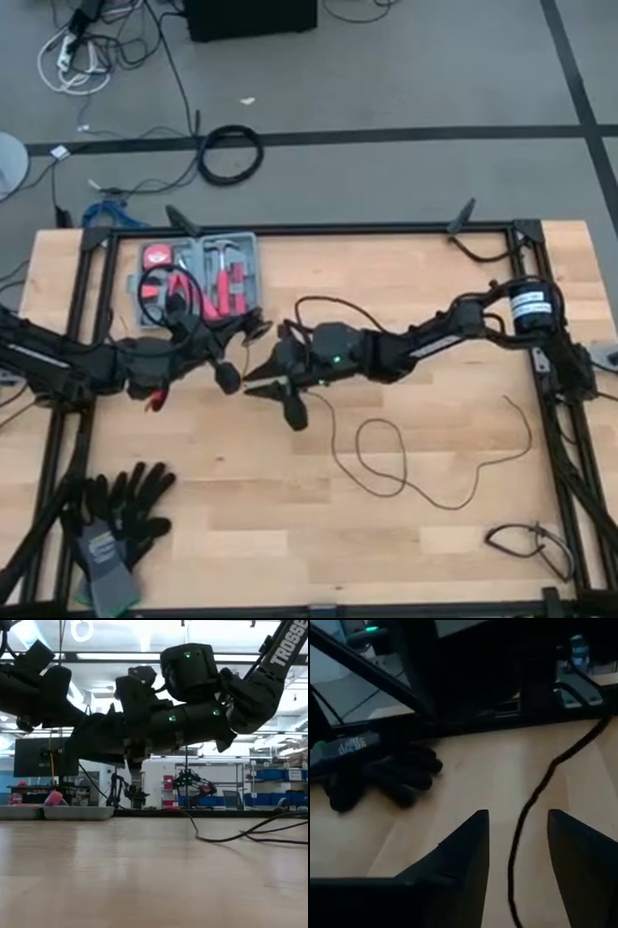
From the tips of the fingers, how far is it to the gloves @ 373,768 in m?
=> 0.277
